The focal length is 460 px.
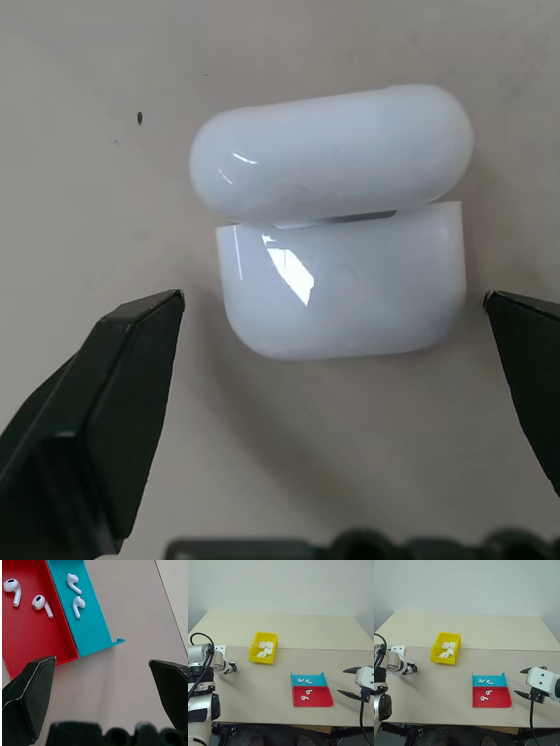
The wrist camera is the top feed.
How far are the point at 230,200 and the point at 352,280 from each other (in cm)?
2.7

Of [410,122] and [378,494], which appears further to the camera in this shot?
[378,494]

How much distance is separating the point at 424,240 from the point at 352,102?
29 millimetres

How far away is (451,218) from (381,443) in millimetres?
53

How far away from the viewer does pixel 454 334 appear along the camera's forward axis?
0.10 m

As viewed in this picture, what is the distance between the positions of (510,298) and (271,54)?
0.07 metres

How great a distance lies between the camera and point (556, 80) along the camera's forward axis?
0.10 meters

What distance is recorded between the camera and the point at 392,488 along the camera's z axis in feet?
0.34

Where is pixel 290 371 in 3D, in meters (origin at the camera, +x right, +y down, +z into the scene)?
(0.002, 0.021, 0.107)

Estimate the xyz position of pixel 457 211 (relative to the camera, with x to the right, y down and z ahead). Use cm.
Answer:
(3.4, -1.3, 8.7)

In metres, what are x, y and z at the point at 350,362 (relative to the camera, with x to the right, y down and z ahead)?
(0.016, 0.019, 0.104)

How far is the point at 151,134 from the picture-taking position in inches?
4.47

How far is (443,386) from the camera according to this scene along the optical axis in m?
0.10

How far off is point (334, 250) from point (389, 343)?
0.02 meters

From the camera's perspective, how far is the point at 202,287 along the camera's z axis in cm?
11.1

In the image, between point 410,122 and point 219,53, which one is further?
point 219,53

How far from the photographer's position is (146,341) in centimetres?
7.8

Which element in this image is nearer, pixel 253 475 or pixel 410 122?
pixel 410 122

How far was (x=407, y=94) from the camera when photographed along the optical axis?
73 mm

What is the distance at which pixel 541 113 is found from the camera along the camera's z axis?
96 millimetres

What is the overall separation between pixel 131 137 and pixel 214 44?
3.0cm
